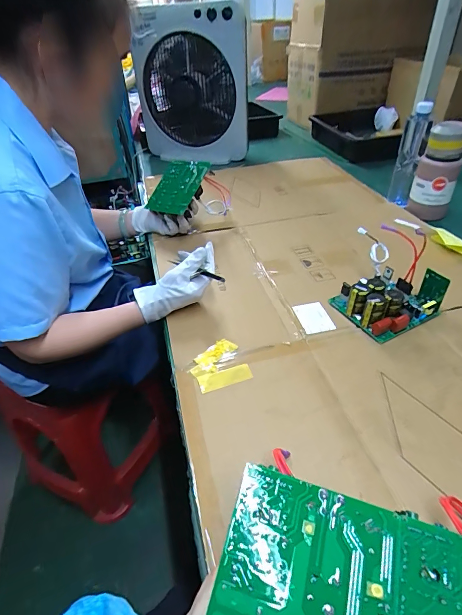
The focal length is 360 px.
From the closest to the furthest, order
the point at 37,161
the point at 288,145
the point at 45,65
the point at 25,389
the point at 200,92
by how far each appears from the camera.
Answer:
1. the point at 45,65
2. the point at 37,161
3. the point at 25,389
4. the point at 200,92
5. the point at 288,145

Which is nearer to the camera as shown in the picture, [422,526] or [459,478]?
[422,526]

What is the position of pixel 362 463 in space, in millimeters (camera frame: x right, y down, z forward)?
(149, 177, 408)

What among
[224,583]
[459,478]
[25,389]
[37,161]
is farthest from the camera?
[25,389]

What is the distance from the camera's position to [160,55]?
4.116 feet

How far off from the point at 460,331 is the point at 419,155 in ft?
1.68

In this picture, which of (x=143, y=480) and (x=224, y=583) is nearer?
(x=224, y=583)

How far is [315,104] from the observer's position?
1520 mm

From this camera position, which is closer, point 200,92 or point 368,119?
point 200,92

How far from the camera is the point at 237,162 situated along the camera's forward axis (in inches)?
51.24

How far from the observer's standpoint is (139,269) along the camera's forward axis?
3.358 ft

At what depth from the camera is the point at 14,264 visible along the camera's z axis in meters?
0.48

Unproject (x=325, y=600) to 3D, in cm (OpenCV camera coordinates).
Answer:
(6.4, 20.0, 24.6)

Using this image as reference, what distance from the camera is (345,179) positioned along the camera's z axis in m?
1.05

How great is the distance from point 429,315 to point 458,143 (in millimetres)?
481

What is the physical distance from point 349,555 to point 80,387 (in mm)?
597

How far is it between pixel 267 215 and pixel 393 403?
1.888 feet

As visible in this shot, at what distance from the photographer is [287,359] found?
527mm

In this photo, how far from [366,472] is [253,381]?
0.579 ft

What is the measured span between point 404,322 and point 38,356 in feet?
1.89

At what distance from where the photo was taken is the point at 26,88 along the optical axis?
1.830 ft

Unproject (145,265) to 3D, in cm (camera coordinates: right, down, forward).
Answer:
(-24.3, -11.9, 102.7)

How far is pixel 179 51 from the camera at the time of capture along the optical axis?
4.021 feet
